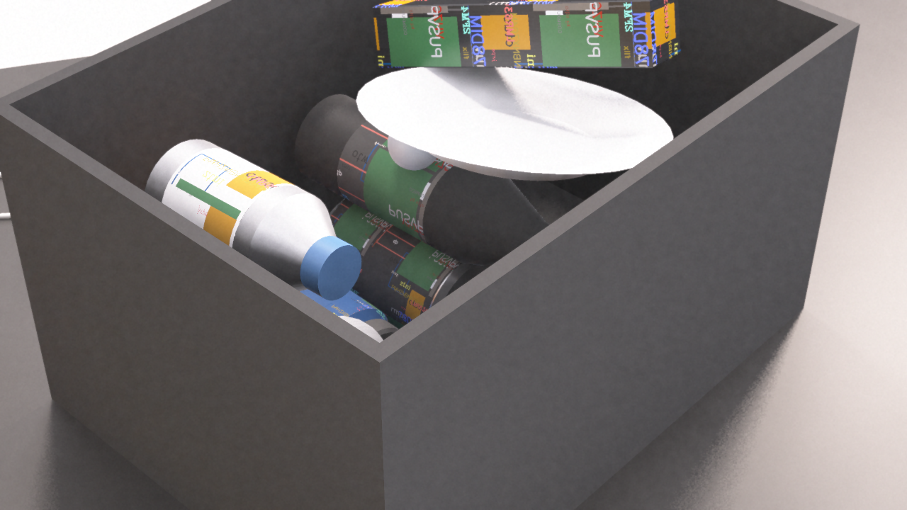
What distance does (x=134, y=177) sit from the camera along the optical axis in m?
0.900

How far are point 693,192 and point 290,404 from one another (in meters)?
0.249

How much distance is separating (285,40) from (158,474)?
282 millimetres

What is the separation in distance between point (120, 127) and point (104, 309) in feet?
0.383

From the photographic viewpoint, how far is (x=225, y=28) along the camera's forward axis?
904 millimetres

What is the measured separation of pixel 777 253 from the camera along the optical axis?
937 millimetres

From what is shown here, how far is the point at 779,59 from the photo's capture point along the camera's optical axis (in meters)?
0.920

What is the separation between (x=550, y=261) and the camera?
2.372 feet

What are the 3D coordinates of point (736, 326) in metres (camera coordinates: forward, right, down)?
(0.939, 0.178, 0.045)

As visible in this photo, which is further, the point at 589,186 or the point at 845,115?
the point at 845,115

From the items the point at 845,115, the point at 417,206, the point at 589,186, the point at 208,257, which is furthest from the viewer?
the point at 845,115

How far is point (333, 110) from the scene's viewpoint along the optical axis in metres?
0.957

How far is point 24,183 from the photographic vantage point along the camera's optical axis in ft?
2.685

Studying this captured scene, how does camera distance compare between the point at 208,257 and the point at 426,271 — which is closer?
the point at 208,257

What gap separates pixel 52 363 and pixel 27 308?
11.0cm

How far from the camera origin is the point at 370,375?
0.658 m

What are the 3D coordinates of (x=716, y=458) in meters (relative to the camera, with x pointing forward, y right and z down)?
(0.906, 0.159, 0.123)
